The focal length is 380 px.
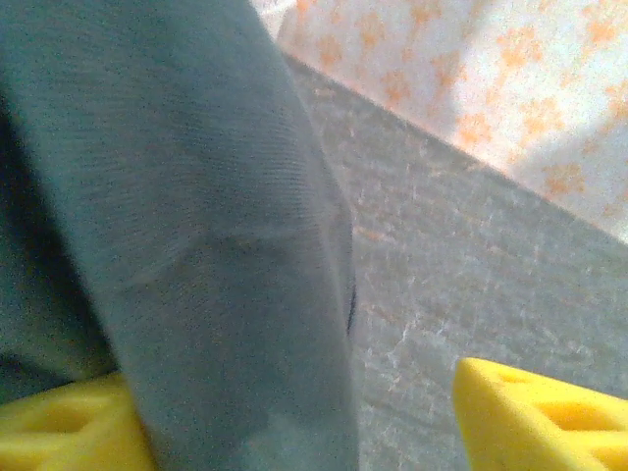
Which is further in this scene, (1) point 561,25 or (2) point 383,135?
(2) point 383,135

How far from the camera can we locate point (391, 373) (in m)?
0.357

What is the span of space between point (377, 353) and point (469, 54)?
0.422 metres

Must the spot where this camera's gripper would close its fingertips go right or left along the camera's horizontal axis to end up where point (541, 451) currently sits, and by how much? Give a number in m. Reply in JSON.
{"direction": "right", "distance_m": 0.035}

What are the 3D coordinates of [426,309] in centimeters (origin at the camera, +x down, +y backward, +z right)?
(8.2, -40.6, 11.5)

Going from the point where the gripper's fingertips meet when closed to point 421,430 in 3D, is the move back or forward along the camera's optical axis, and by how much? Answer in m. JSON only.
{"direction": "forward", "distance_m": 0.235}

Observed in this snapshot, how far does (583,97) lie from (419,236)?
0.265 metres

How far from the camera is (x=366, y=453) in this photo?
311mm

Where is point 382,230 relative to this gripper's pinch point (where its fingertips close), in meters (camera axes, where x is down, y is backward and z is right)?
(-0.038, -0.374, 0.078)

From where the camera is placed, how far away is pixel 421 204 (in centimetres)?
50.8

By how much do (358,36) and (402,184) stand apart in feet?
0.889

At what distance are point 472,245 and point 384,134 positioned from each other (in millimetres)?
224

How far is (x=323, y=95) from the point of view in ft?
2.092

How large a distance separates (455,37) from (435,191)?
0.702ft

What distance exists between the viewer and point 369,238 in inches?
17.97

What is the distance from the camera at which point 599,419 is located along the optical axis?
0.067 metres

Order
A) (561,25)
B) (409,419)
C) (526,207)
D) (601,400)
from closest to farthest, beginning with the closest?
1. (601,400)
2. (409,419)
3. (561,25)
4. (526,207)

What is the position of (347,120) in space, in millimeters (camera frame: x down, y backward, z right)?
(-176, -603, 47)

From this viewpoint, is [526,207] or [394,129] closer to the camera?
[526,207]

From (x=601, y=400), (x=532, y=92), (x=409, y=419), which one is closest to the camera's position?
(x=601, y=400)

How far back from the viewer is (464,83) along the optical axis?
1.801 ft

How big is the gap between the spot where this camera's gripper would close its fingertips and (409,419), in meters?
0.283

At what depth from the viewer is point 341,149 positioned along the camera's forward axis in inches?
21.85

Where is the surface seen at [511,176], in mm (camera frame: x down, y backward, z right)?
(-84, -573, 291)

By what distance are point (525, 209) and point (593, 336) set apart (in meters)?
0.188

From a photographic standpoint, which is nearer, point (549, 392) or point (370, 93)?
point (549, 392)

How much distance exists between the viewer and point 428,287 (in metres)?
0.425
